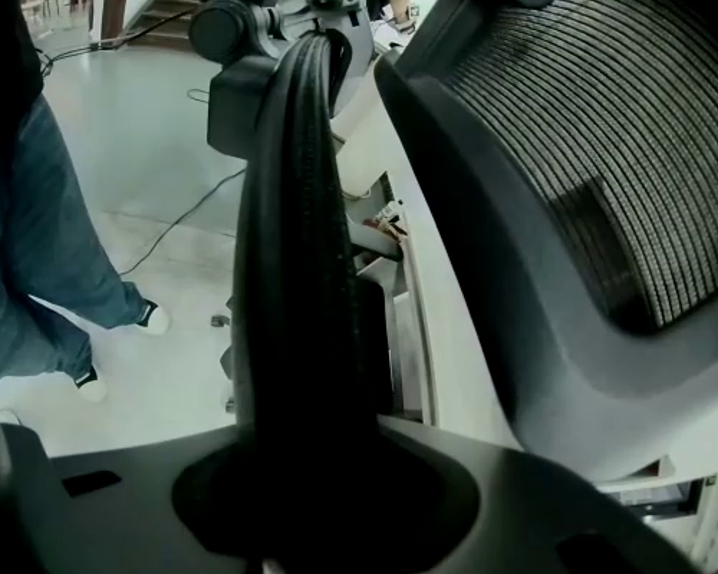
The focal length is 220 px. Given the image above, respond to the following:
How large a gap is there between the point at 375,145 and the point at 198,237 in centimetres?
100.6

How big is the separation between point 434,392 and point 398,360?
0.516 m

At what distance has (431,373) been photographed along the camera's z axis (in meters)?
0.568

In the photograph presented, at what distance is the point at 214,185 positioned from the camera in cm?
81.4

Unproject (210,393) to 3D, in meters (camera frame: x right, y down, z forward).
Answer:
(-0.646, 0.466, 0.743)

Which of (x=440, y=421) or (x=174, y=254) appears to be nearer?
(x=440, y=421)

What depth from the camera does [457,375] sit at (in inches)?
23.64

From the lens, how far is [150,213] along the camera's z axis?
609 mm

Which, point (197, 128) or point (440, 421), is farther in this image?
point (197, 128)

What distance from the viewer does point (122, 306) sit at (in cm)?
51.6

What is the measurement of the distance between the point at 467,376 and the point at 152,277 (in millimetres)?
1354

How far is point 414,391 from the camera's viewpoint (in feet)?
3.122

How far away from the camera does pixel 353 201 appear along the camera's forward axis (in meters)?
1.344

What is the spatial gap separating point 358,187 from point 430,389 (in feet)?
3.909

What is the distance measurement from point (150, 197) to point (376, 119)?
1123mm

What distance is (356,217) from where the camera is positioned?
4.285ft

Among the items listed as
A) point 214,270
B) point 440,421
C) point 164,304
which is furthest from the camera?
point 214,270

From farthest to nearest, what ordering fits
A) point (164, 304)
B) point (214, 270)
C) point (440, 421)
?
1. point (214, 270)
2. point (164, 304)
3. point (440, 421)

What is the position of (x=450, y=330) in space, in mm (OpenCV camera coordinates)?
(278, 127, 635)

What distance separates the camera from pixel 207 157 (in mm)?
827

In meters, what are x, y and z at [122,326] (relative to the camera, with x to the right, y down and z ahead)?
(-1.009, 0.145, 0.599)

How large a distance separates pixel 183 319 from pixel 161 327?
107 mm

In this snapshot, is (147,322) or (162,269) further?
(162,269)
